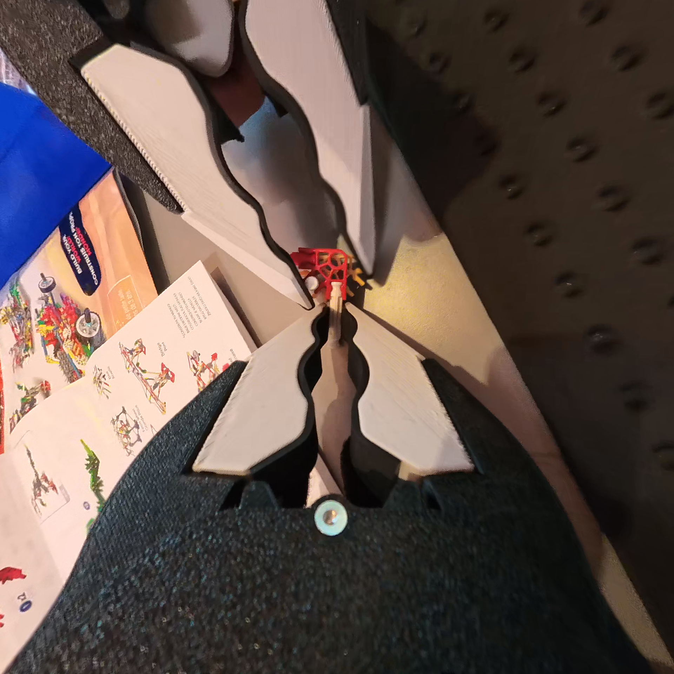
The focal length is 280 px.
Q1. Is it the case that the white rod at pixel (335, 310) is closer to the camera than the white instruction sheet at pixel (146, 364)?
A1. yes

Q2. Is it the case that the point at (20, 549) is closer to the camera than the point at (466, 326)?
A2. no

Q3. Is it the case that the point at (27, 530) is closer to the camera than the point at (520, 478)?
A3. no

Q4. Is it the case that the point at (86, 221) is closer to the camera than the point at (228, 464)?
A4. no

